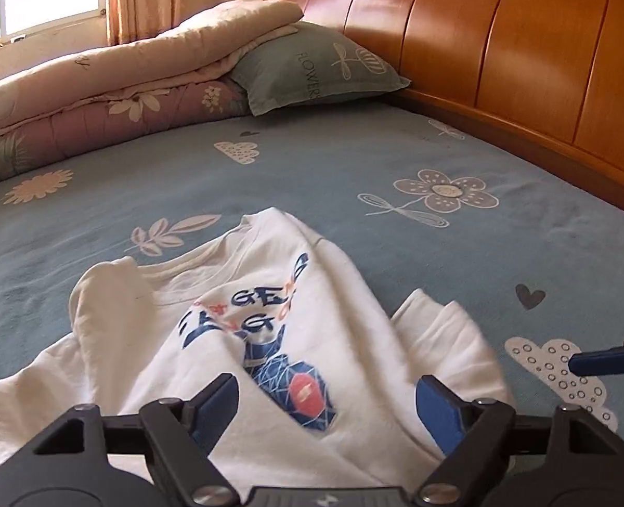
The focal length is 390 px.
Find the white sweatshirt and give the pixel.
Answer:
[237, 335]

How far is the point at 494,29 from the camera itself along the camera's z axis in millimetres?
717

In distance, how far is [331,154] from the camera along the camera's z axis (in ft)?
2.201

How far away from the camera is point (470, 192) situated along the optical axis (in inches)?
22.49

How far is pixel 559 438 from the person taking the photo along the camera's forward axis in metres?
0.068

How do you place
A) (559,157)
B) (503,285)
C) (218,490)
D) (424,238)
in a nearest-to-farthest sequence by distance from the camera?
(218,490) → (503,285) → (424,238) → (559,157)

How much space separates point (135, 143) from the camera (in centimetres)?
75.7

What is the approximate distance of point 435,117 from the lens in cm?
91.6

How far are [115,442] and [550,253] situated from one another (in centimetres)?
50.4

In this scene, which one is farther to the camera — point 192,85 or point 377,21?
point 377,21

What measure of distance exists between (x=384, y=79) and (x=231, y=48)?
39.9cm

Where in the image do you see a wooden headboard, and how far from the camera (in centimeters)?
[565, 54], 59.8 centimeters

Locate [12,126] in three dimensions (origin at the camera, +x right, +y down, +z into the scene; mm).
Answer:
(-656, -298, 628)

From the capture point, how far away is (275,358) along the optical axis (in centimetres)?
22.9

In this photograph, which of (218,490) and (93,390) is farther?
(93,390)

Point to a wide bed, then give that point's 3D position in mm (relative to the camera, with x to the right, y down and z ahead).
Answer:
(383,173), at (115, -130, 615)

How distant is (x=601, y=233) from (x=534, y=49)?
1.463 feet

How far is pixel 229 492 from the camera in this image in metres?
0.058

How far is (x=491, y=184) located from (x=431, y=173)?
0.348ft

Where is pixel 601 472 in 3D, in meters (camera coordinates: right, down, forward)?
(0.057, 0.041, 0.051)
